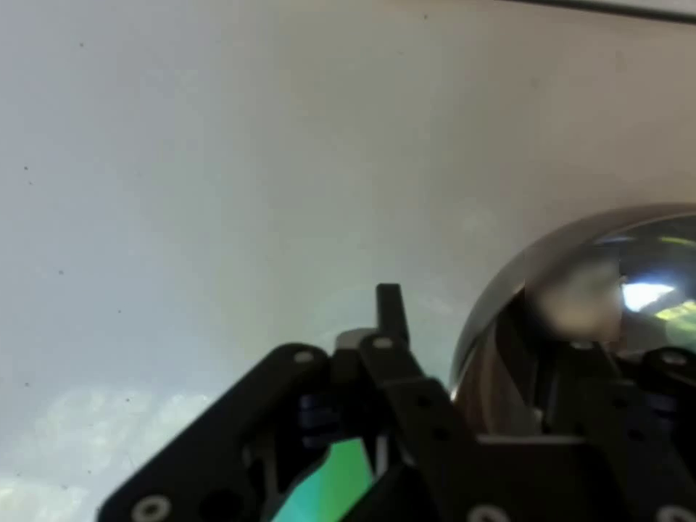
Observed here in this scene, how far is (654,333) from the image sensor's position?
0.191 meters

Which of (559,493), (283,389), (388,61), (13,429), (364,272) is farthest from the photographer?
(13,429)

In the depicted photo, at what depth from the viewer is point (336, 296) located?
0.675 ft

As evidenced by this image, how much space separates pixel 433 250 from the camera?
199 mm

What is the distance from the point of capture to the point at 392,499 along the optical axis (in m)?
0.082

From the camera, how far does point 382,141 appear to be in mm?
187

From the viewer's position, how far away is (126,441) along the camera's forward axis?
0.227m

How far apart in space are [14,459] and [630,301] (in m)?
0.259

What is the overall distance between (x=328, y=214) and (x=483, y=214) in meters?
0.057

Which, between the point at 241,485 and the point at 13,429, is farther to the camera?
the point at 13,429

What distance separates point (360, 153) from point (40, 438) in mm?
181

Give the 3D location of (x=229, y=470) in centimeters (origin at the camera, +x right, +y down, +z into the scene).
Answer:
(-1.9, 3.4, 8.7)

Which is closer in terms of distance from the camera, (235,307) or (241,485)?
(241,485)

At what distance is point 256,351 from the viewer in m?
0.213

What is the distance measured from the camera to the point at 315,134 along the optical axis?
0.187m

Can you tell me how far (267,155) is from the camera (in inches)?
7.45

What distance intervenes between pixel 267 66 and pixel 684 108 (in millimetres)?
143

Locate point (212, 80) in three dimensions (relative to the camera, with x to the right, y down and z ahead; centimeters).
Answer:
(-4.6, -6.2, 18.2)

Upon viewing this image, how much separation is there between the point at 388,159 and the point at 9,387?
0.589ft

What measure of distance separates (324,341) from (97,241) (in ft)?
0.308

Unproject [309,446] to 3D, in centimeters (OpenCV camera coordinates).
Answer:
(-0.9, 4.2, 11.9)

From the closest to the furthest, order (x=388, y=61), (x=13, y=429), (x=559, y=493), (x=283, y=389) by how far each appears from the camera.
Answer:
(x=559, y=493) → (x=283, y=389) → (x=388, y=61) → (x=13, y=429)

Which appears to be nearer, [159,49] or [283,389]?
[283,389]
